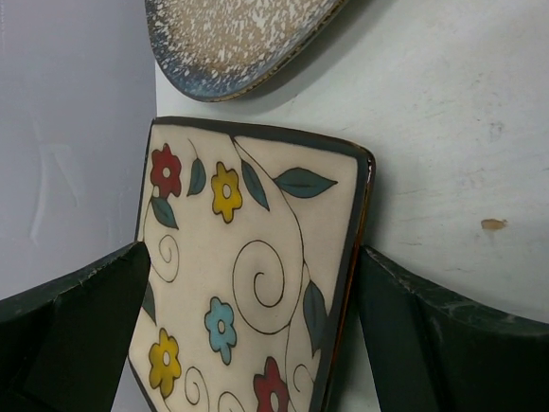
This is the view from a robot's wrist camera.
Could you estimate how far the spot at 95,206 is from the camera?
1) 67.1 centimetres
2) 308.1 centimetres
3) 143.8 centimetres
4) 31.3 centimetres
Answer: 4
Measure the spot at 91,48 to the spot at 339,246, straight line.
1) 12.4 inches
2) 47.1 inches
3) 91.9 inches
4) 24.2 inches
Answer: 1
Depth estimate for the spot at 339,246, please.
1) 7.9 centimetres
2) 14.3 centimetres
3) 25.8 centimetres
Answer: 2
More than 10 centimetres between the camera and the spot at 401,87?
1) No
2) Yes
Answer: 2
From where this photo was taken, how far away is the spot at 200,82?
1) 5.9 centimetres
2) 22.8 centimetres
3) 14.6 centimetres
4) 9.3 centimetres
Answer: 2
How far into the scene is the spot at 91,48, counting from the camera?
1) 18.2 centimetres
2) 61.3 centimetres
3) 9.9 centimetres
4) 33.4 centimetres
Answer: 4
